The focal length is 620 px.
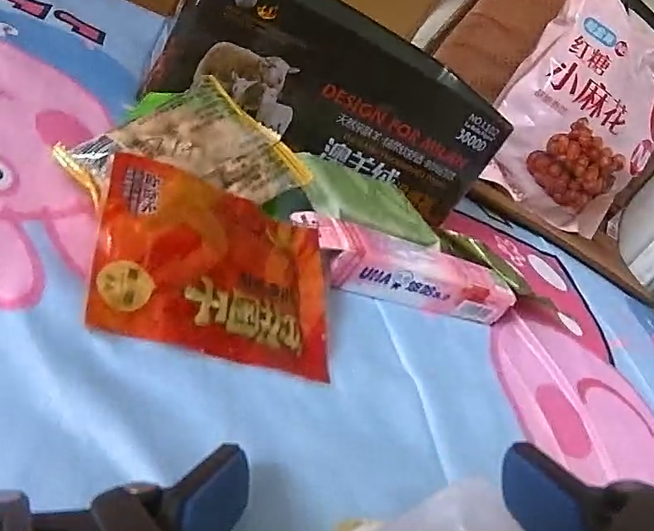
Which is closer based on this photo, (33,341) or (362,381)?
(33,341)

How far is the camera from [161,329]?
17.5 cm

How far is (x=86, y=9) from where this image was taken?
1.138ft

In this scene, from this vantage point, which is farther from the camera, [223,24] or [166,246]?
[223,24]

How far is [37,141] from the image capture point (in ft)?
0.702

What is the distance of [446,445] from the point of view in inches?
8.54

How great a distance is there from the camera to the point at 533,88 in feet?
1.629

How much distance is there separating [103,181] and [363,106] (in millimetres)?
158

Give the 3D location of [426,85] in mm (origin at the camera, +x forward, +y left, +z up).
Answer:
(307, -50, 94)

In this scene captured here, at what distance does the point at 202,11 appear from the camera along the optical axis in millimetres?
264

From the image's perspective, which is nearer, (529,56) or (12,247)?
(12,247)

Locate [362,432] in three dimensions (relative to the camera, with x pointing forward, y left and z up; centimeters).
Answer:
(19.7, -1.1, -5.5)

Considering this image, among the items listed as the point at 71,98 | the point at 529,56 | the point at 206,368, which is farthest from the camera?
the point at 529,56

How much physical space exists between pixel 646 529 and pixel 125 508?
0.262ft

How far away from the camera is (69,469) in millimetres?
130

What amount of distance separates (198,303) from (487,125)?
0.700 ft

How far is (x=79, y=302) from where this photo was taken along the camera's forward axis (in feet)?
0.557

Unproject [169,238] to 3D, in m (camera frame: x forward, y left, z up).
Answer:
(0.187, 0.049, 0.009)

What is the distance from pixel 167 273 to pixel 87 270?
0.086 feet

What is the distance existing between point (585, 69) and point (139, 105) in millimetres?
385

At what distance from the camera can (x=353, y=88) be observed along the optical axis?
302 millimetres

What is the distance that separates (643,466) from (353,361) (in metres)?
0.192

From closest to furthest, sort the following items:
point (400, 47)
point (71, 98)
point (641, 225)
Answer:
point (71, 98)
point (400, 47)
point (641, 225)
